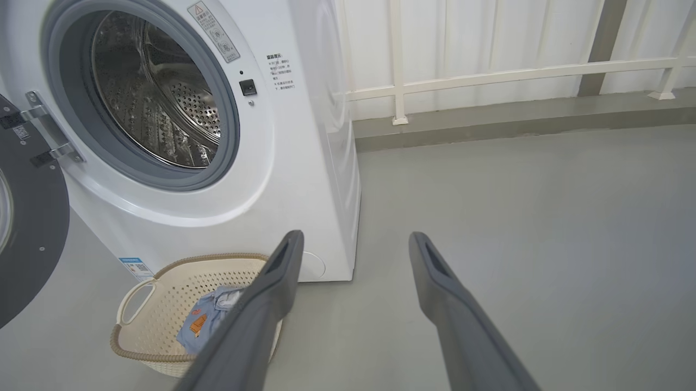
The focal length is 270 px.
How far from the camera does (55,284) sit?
2.535 ft

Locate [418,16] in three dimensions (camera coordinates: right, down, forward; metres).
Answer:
(0.259, -0.655, 0.960)

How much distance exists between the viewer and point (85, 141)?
45.4 cm

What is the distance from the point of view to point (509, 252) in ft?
1.95

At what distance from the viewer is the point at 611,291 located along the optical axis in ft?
1.55

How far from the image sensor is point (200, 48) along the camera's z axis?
354mm

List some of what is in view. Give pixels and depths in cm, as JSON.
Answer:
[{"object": "white railing", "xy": [490, 76], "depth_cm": 101.5}]

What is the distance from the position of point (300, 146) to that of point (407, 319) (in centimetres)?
37.7

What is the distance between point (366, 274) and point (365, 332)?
138 mm

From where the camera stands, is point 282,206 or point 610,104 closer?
point 282,206

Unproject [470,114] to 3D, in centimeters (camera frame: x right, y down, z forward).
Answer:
(53.0, -34.7, 113.9)

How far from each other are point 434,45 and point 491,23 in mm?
205

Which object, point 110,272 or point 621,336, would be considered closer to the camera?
point 621,336

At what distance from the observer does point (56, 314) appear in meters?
0.67

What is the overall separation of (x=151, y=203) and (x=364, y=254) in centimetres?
47.8

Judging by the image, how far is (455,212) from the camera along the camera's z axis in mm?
744

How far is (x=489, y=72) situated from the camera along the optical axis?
1.03m

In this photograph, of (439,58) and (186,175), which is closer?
(186,175)
